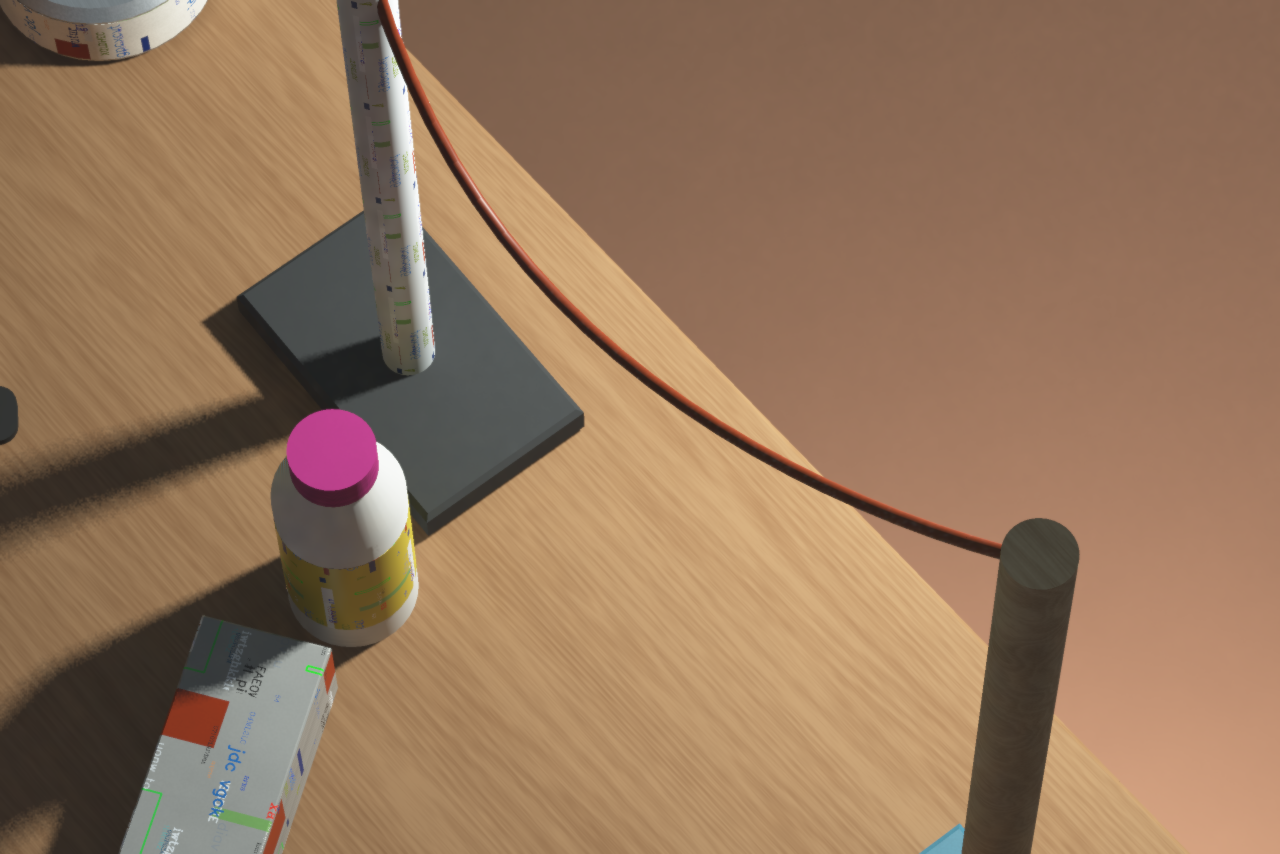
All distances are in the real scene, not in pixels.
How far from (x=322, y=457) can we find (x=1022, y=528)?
375 millimetres

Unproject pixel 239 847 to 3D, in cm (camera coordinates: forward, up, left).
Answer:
(164.1, -14.1, 13.4)

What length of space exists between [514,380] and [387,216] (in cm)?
12.4

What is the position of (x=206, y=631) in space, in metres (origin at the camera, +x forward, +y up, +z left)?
(1.676, -0.070, 0.148)

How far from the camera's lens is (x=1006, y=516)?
2.420 m

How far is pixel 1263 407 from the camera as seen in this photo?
244.5 cm

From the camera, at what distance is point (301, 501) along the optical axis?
5.358 feet

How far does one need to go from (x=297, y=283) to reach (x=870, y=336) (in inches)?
29.36

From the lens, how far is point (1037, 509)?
242.1cm

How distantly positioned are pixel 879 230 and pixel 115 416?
80.7cm

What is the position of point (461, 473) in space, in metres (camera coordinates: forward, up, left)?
(1.724, -0.016, 0.063)

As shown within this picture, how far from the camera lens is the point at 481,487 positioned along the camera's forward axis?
1726mm

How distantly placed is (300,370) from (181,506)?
0.064m

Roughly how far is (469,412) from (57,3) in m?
0.220

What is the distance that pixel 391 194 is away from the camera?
162.2 centimetres

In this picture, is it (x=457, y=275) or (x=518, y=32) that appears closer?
(x=457, y=275)

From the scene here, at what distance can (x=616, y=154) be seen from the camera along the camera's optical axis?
2.513 meters

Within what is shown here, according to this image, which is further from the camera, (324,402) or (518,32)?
(518,32)

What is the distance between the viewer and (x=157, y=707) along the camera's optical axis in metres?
1.702

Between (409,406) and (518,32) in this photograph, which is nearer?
(409,406)

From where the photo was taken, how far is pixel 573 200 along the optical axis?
250.1 cm
